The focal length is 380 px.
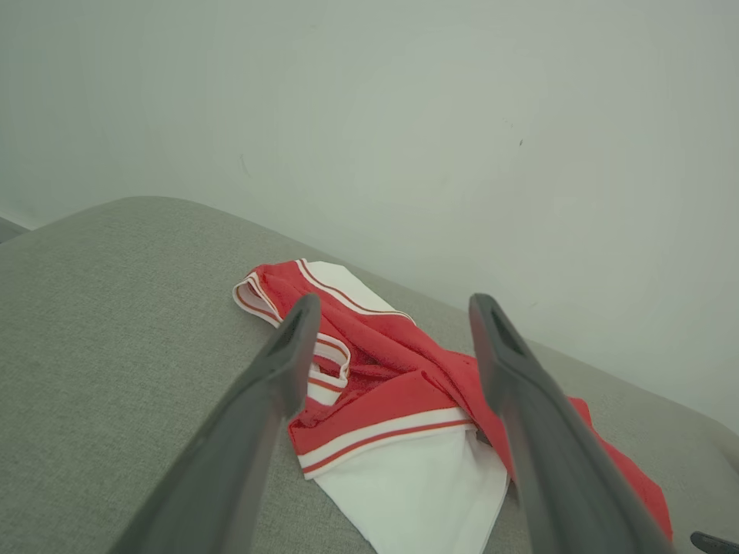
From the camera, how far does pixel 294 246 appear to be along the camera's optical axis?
48.6cm

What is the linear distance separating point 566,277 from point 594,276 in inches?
1.89

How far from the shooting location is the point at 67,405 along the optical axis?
0.723ft

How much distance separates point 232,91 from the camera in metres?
0.56

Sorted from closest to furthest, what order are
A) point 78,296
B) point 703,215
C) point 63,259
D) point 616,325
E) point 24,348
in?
point 24,348, point 78,296, point 63,259, point 703,215, point 616,325

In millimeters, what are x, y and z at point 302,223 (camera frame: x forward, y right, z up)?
(644, -113, 92)

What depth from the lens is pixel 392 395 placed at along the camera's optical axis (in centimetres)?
25.7

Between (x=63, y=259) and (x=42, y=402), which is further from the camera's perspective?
(x=63, y=259)

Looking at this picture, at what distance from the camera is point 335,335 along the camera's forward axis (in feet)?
0.95

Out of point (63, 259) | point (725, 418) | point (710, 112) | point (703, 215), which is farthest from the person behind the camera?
point (725, 418)

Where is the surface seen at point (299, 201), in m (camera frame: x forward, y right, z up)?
(0.628, -0.117, 0.127)

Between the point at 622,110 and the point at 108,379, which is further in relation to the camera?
the point at 622,110

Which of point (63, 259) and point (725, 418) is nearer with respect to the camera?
point (63, 259)

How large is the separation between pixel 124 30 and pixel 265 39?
0.21m

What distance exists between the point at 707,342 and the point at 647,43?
0.56 metres

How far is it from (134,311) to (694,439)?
2.209ft

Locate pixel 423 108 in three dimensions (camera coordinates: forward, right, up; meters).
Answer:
(0.549, 0.081, 0.254)

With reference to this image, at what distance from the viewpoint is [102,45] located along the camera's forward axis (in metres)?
0.55

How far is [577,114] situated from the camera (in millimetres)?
533

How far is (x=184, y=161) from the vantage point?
2.031ft

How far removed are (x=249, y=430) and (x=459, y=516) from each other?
0.23m

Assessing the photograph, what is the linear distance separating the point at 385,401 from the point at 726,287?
2.400ft

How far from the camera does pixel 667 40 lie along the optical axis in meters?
0.48
